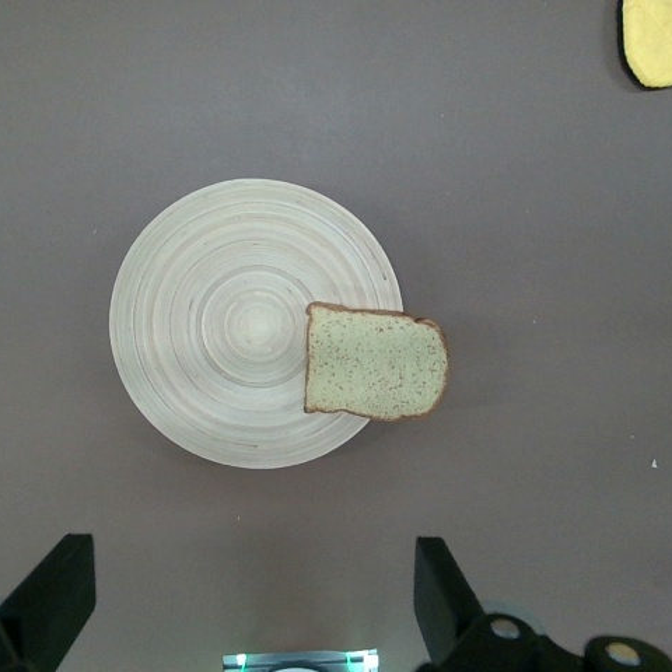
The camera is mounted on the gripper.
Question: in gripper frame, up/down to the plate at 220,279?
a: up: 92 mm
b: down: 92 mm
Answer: a

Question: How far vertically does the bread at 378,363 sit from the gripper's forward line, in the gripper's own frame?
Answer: Up: 9 mm

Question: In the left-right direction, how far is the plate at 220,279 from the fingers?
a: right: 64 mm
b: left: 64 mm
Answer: b

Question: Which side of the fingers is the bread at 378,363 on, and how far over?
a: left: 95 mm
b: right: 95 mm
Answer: b

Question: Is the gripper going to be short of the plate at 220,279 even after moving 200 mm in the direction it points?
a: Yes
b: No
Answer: a

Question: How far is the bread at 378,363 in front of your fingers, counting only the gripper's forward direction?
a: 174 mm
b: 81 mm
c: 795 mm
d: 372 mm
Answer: d

